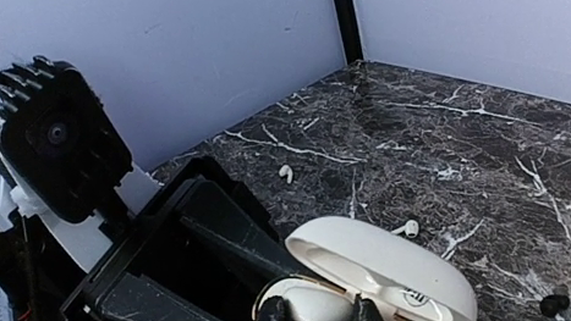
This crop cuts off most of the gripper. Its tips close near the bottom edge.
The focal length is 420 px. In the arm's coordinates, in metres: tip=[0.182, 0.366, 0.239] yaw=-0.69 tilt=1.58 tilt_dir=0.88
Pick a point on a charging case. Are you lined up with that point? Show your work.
Charging case: at (418, 292)
Where the gripper would land if it went straight down: below the picture
Gap right in the picture ~ 0.025 m
Gap up in the picture ~ 0.003 m
Picture right, in the arm's axes = (cos(yaw), sin(yaw)) = (cos(-0.69), sin(-0.69)) = (0.771, -0.637)
Picture up, in the arm's axes = (-sin(yaw), cos(yaw)) = (0.637, 0.771)
Move = gap right * picture right + gap up * picture up = 0.025 * (0.771, -0.637) + 0.003 * (0.637, 0.771) = (0.021, -0.014) m
Goal = tip + move = (0.182, 0.366) + (0.021, -0.014) = (0.203, 0.352) m
Length of the move = sqrt(0.021**2 + (-0.014)**2) = 0.025 m
Lined up (within 0.02 m)? 0.025 >= 0.02, so no
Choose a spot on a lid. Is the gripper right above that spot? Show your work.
Lid: at (378, 265)
Where the gripper would land if it went straight down: below the picture
Gap right in the picture ~ 0.017 m
Gap up in the picture ~ 0.009 m
Picture right, in the arm's axes = (cos(yaw), sin(yaw)) = (cos(-0.69), sin(-0.69)) = (0.771, -0.637)
Picture up, in the arm's axes = (-sin(yaw), cos(yaw)) = (0.637, 0.771)
Move = gap right * picture right + gap up * picture up = 0.017 * (0.771, -0.637) + 0.009 * (0.637, 0.771) = (0.019, -0.004) m
Goal = tip + move = (0.182, 0.366) + (0.019, -0.004) = (0.201, 0.362) m
Length of the move = sqrt(0.019**2 + (-0.004)**2) = 0.019 m
Lined up (within 0.02 m)? 0.019 < 0.02, so yes
